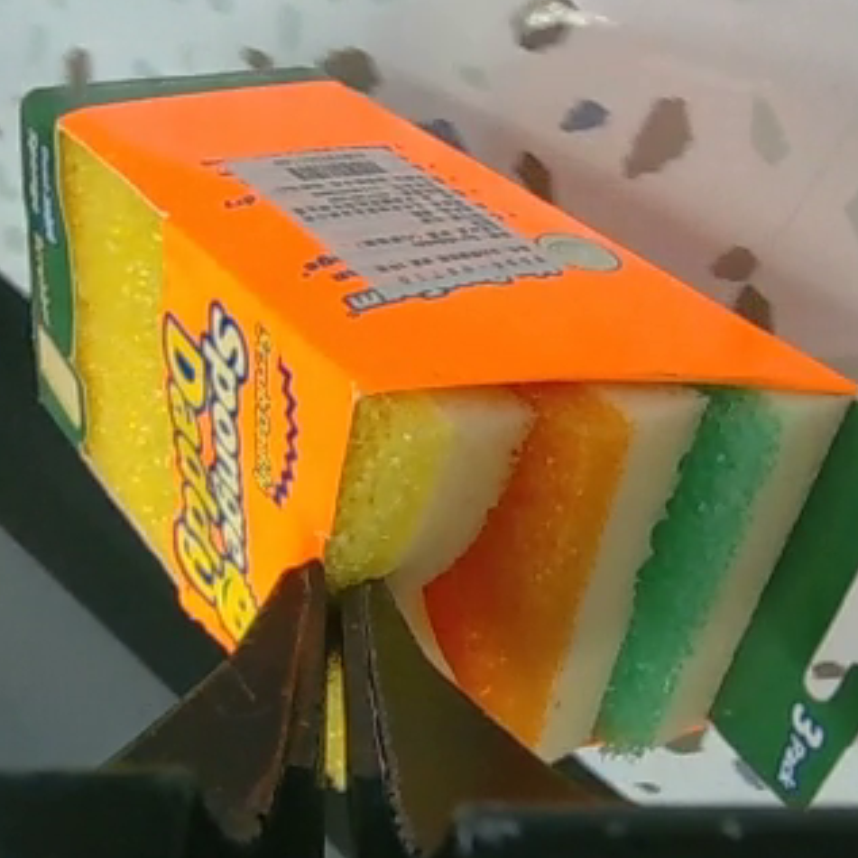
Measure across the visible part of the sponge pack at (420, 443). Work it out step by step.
Actual size ≈ 14.7 cm
Opposite edges: (32, 218), (751, 636)
Size in pixels = √((751 − 32)² + (636 − 218)²) = 832 px
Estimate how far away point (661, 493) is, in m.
0.142
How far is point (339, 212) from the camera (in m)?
0.166
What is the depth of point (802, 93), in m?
0.223
